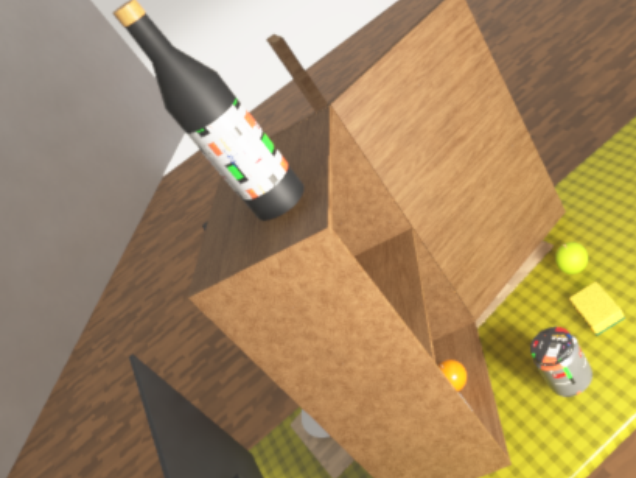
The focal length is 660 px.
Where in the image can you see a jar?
[560,362]

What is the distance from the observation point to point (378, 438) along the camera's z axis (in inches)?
40.37

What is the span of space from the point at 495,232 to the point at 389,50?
446 millimetres

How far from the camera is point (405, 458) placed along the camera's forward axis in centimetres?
105.6

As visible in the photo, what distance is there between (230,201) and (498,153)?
1.854 feet

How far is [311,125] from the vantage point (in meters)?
1.045

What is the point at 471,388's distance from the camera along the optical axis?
1.221m

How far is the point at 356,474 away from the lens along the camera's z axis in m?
1.254

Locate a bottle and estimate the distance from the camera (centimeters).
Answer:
(215, 120), 80.6 centimeters

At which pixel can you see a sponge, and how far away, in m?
(596,309), 1.156 m

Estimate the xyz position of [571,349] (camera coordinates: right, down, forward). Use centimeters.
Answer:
(41.4, 18.3, 103.9)

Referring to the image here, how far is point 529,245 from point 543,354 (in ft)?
1.229

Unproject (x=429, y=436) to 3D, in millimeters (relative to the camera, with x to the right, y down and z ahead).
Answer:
(174, 309, 1024)

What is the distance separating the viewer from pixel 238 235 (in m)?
0.907

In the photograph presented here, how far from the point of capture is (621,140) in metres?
1.483

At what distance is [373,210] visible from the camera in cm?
117.9
